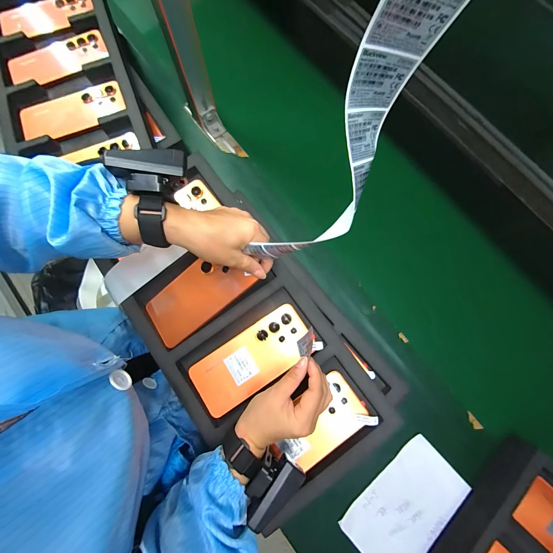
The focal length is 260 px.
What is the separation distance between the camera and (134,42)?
652mm

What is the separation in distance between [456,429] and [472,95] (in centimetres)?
107.1

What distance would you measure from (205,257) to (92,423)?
0.166 metres

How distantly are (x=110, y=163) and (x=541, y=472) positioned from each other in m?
0.719

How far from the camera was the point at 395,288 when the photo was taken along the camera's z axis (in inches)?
20.96

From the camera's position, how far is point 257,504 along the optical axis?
0.272m

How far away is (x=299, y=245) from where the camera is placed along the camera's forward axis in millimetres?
257

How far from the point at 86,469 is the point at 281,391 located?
0.589 ft

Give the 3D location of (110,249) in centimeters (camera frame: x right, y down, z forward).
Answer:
(-16.1, -2.6, 25.5)

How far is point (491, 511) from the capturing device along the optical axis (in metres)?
0.409

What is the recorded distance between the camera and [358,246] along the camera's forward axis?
536mm

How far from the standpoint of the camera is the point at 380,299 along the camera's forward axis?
0.527 metres

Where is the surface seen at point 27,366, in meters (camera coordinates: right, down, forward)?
(-0.164, 0.060, 0.174)

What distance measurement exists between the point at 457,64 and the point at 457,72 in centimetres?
2.4

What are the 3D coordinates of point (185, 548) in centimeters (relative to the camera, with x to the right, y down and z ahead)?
(-8.4, 25.1, 24.3)

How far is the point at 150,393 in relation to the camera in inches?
13.25

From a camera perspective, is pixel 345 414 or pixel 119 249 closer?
pixel 119 249

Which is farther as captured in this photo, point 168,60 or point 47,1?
point 168,60

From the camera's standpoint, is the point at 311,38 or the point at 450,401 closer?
the point at 450,401

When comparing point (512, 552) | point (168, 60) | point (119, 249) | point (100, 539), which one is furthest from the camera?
point (168, 60)

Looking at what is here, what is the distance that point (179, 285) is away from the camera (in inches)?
14.50

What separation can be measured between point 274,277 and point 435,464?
1.440 feet

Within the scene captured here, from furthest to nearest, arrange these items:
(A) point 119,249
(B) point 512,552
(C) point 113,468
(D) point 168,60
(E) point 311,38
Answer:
(E) point 311,38
(D) point 168,60
(B) point 512,552
(A) point 119,249
(C) point 113,468
